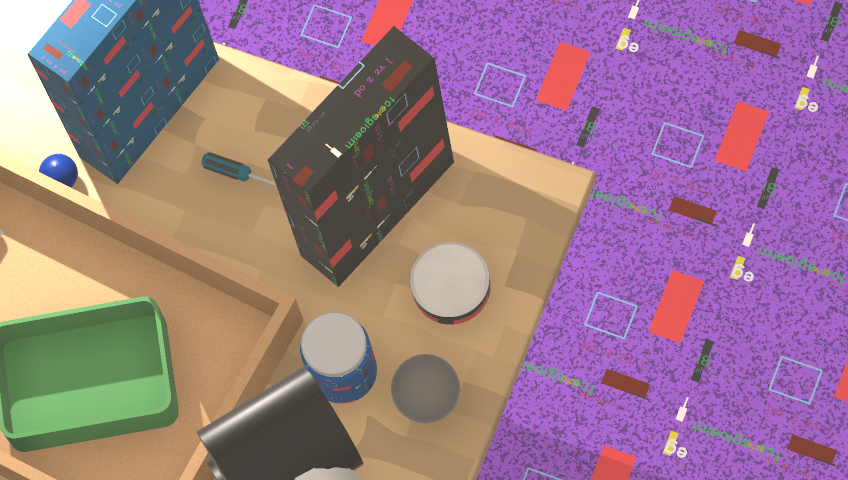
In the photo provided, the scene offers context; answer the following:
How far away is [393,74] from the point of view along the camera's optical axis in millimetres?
3074

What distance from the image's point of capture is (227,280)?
3.261 m

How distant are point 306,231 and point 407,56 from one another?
0.238 m

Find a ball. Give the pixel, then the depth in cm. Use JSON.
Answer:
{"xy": [60, 169], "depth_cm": 334.2}

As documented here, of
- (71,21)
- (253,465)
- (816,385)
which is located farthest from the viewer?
(816,385)

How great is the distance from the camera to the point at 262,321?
3.307m

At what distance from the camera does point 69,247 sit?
335.3cm

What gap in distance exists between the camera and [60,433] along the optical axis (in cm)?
323.7

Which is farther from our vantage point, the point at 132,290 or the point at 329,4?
the point at 329,4

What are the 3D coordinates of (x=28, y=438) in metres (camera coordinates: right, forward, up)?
(-0.418, 3.235, -0.210)

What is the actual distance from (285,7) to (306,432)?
171.1cm

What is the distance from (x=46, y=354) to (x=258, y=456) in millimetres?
702

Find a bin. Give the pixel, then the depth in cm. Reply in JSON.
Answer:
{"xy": [86, 374], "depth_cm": 329.9}

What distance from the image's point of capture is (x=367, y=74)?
3077 millimetres

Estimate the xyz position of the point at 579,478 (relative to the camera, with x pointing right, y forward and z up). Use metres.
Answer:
(0.206, 4.045, -0.315)

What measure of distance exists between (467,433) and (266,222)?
328 mm

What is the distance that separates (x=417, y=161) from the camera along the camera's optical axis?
325.0cm

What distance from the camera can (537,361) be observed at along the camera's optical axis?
4.103 meters

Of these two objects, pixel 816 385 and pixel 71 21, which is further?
pixel 816 385
